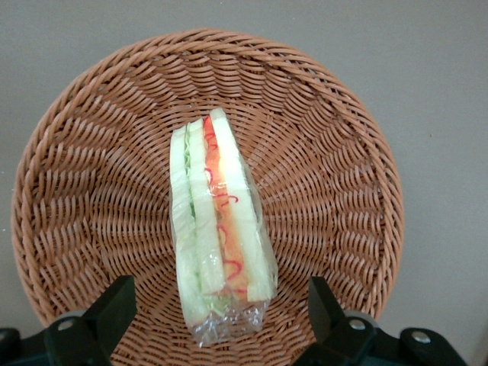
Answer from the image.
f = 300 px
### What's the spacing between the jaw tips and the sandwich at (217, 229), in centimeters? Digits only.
2.9

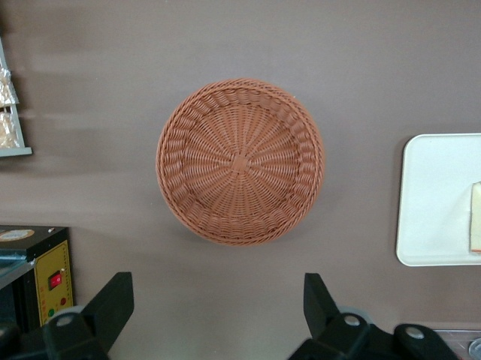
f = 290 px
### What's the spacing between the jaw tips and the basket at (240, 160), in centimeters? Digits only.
39.3

